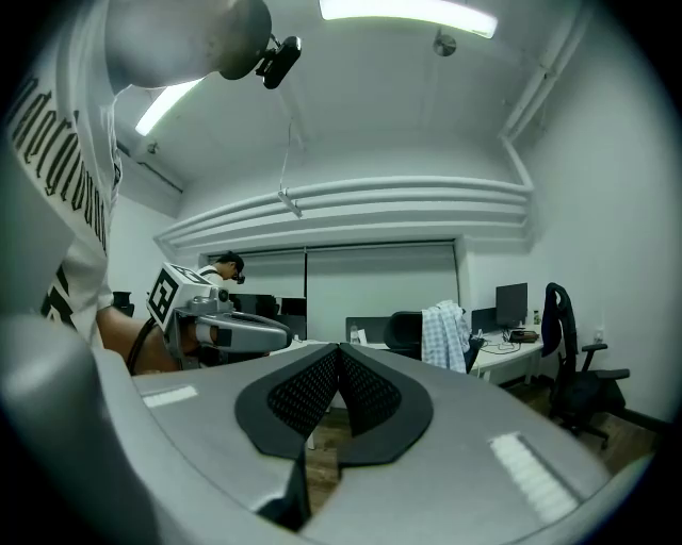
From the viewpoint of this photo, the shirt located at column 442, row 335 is 0.45m away.
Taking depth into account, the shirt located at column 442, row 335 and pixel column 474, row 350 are 0.30m apart.
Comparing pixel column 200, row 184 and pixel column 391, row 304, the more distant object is pixel column 200, row 184.
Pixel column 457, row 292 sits 1.57m from the camera.
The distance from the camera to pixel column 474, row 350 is 0.54m.
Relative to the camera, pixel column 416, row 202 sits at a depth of 1.50m.
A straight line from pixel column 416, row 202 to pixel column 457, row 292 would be 1.09m long.
